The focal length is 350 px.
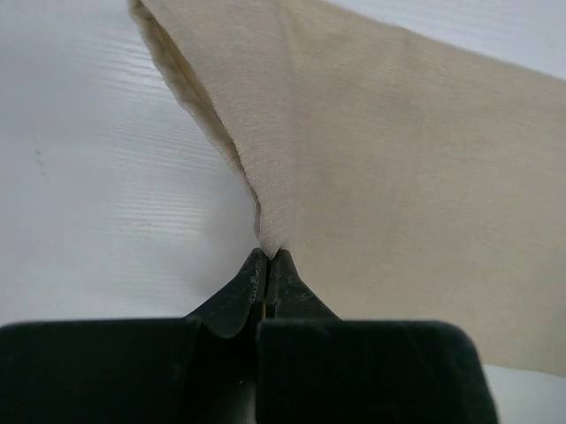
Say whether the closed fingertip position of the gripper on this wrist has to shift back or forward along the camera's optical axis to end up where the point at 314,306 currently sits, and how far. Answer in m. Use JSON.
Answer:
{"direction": "back", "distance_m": 0.066}

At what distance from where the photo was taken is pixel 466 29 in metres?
0.228

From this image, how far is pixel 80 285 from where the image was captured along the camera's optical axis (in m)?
0.269

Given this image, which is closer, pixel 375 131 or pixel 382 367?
pixel 382 367

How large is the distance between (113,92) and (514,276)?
0.336 meters

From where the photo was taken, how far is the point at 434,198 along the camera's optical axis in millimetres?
254

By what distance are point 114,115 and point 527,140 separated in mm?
294

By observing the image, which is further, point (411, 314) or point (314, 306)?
point (411, 314)

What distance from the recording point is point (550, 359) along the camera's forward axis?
1.062ft

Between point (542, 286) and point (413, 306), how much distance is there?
0.385ft

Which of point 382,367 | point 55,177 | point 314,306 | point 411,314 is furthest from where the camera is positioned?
point 411,314

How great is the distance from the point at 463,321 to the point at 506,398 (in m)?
0.127

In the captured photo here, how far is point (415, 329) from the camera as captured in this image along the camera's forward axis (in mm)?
33

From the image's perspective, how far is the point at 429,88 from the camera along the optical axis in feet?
0.758

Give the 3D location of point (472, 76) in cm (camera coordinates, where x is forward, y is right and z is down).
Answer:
(23.4, 12.8, -9.6)

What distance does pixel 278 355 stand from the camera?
1.26 inches

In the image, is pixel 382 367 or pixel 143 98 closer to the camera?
pixel 382 367

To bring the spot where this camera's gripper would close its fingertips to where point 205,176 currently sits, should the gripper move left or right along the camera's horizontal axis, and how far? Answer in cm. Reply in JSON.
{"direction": "left", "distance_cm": 5.1}

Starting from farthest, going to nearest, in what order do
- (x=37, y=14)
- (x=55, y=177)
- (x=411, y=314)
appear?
(x=411, y=314), (x=55, y=177), (x=37, y=14)

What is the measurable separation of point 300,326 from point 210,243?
0.786 ft

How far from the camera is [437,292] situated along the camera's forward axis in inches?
10.96

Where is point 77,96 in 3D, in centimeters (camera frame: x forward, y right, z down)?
(22.4, -13.6, -7.9)

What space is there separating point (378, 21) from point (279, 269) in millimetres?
190

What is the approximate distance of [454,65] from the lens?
231 millimetres

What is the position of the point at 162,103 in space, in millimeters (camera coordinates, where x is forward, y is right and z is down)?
(230, -82, -76)

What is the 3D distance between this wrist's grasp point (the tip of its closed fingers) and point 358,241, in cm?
12.2

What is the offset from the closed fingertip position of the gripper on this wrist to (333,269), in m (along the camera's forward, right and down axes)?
(0.111, 0.042, 0.024)
